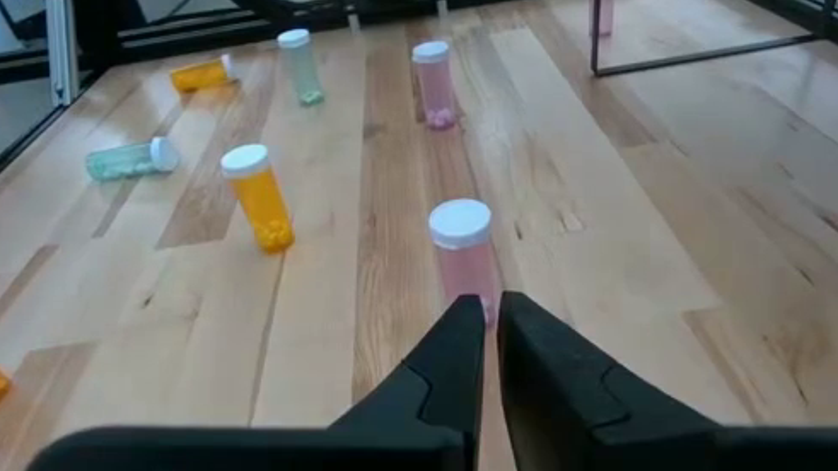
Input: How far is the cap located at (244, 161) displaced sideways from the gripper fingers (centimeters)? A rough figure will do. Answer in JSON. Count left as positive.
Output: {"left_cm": 12}
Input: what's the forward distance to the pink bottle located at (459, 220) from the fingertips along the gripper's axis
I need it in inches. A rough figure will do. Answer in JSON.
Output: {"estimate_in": 5}
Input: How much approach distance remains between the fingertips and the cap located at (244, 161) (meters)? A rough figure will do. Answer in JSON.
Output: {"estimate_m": 0.20}
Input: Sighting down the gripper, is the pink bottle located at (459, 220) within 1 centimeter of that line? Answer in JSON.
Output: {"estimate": false}
